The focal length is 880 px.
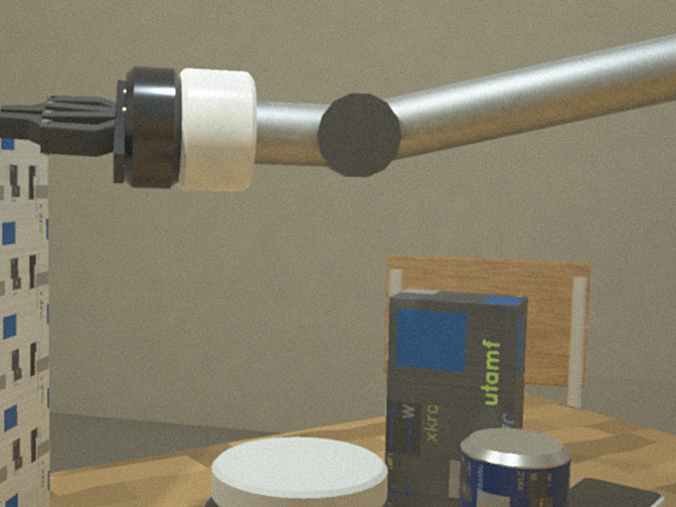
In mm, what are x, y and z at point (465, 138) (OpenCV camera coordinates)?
(79, -71, 547)

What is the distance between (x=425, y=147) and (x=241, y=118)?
11.8cm

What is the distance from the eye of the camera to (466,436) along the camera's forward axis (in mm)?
666

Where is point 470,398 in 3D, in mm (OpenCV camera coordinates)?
(99, 109, 663)

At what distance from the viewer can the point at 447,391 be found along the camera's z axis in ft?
2.191

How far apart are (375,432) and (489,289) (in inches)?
39.29

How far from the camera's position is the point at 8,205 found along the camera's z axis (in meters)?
0.566

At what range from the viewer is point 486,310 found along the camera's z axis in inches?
25.74

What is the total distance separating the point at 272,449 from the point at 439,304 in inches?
11.89

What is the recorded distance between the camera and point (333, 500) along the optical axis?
0.336 metres

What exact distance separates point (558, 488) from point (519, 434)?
3.9cm

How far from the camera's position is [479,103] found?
53.8 cm

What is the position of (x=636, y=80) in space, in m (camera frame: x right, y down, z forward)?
(0.177, -0.102, 0.528)

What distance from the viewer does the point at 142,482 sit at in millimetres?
743

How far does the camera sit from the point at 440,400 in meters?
0.670

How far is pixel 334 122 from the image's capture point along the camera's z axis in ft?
1.762
